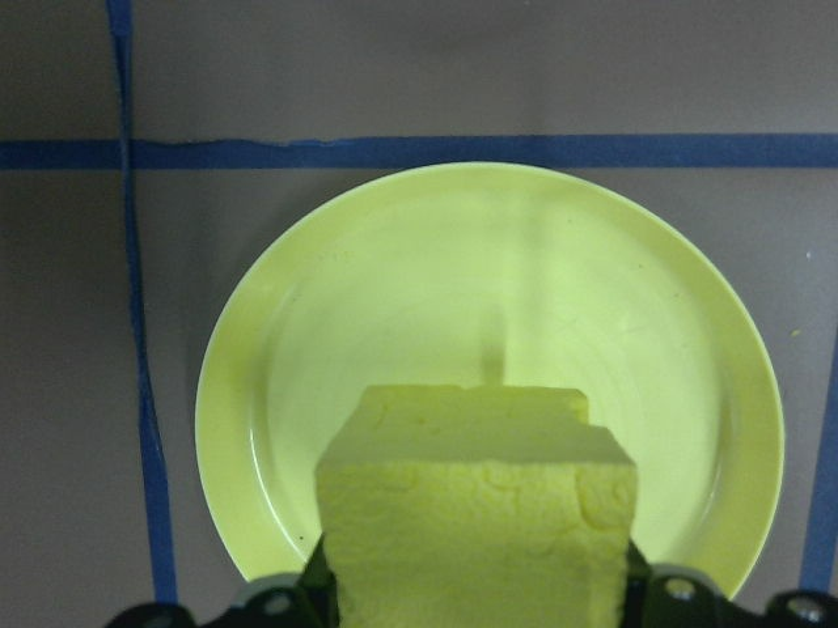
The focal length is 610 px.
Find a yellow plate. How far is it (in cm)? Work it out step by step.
Pixel: (455, 274)
Edge pixels: (203, 365), (775, 384)
Span in the image = √((775 − 203)² + (384 − 365)²) = 572 px
True span ≈ 18.9 cm
Depth = focal length × true span ÷ span in the image = 610 × 18.9 ÷ 572 = 20.2 cm
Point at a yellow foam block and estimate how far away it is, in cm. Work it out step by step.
Pixel: (478, 504)
Edge pixels: (320, 506), (633, 506)
Span in the image = 633 − 320 = 313 px
True span ≈ 6.1 cm
Depth = focal length × true span ÷ span in the image = 610 × 6.1 ÷ 313 = 11.9 cm
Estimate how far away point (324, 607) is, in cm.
12.2
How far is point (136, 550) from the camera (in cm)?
25.0
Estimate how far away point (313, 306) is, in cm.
21.4
